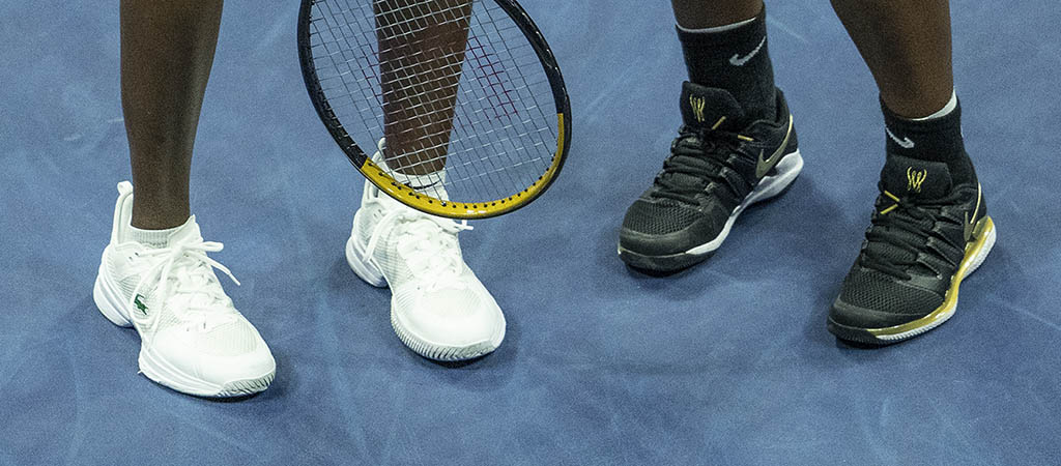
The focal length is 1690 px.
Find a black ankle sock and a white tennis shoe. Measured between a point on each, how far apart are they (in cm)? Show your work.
Black ankle sock: pixel (735, 65), depth ≈ 188.6 cm
White tennis shoe: pixel (179, 311), depth ≈ 178.9 cm
Offset in the image plane ≈ 65.8 cm
Depth offset = 188.6 - 178.9 = 9.7 cm
Straight-line distance = √(offset in the image plane² + depth offset²) = √(65.8² + 9.7²) = 66.5 cm
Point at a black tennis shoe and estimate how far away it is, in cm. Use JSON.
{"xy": [913, 253], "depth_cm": 182.4}
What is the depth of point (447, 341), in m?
1.788
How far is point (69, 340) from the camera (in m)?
1.846
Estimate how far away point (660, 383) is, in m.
1.768
